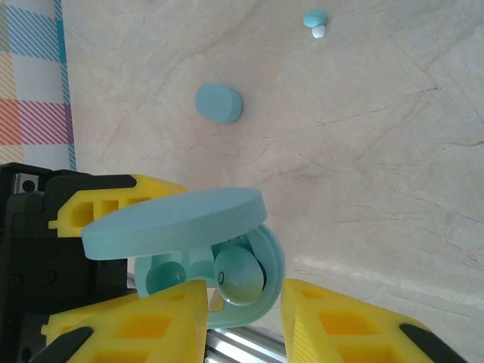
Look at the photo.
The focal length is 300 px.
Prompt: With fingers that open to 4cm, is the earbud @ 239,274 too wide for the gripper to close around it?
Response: no

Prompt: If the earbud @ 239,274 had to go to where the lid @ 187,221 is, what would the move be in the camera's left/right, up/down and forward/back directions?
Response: left 1.4cm, up 1.9cm and back 1.4cm

